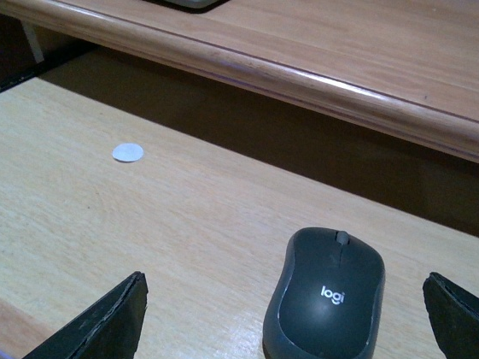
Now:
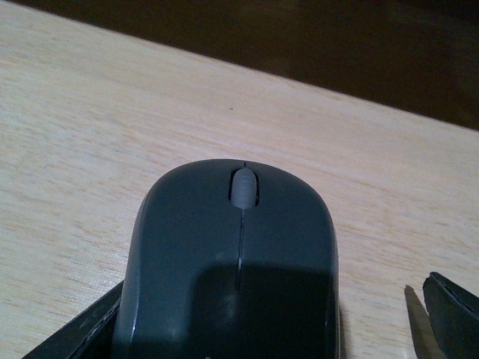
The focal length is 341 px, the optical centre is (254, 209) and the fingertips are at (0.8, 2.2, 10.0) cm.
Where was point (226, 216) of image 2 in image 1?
[334, 244]
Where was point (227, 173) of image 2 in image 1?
[333, 232]
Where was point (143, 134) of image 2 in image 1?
[283, 215]
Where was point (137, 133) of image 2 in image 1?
[281, 214]
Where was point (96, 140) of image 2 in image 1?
[260, 215]
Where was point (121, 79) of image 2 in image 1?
[273, 188]
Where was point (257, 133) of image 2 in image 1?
[344, 223]
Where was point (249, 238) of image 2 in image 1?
[344, 253]
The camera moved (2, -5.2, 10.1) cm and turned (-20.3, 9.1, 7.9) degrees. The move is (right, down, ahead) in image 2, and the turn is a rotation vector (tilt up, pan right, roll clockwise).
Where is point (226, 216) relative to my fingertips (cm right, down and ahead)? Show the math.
In image 1: (334, 244)
Lens distortion: small
Without the rotation = (334, 244) rotated by (20.3, -9.1, -7.9) degrees = (275, 114)
Shift in y = 114 − 216 = -102 px
Pixels from centre = 114 − 209 = -95 px
Depth = (focal length × move down − pixels from centre × move ahead) / shift = (341 × (-5.2) − (-95) × 10.1) / (-102) = (-1773.2 − (-959.5)) / (-102) = -813.7 / (-102) = 8.0 cm
Right of the camera = (x − centre x) × depth / focal length = (226 − 254) × 8.0 / 341 = -0.7 cm
Down from the camera = (y − centre y) × depth / focal length = (216 − 209) × 8.0 / 341 = 0.2 cm
From the fingertips = (right, down, depth) − fingertips = (-0.7, 0.2, 8.0) − (0.8, 2.2, 10.0) = (-1.5, -2.0, -2.0) cm
Would closing now pinch that exact spot? no
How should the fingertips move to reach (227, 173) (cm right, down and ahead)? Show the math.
In image 1: (333, 232)
Lens distortion: small
Without the rotation = (333, 232) rotated by (20.3, -9.1, -7.9) degrees = (273, 102)
Shift in y = 102 − 173 = -71 px
Pixels from centre = 102 − 209 = -107 px
Depth = (focal length × move down − pixels from centre × move ahead) / shift = (341 × (-5.2) − (-107) × 10.1) / (-71) = (-1773.2 − (-1080.7)) / (-71) = -692.5 / (-71) = 9.8 cm
Right of the camera = (x − centre x) × depth / focal length = (227 − 254) × 9.8 / 341 = -0.8 cm
Down from the camera = (y − centre y) × depth / focal length = (173 − 209) × 9.8 / 341 = -1.0 cm
From the fingertips = (right, down, depth) − fingertips = (-0.8, -1.0, 9.8) − (0.8, 2.2, 10.0) = (-1.6, -3.2, -0.2) cm
Would closing now pinch that exact spot? no
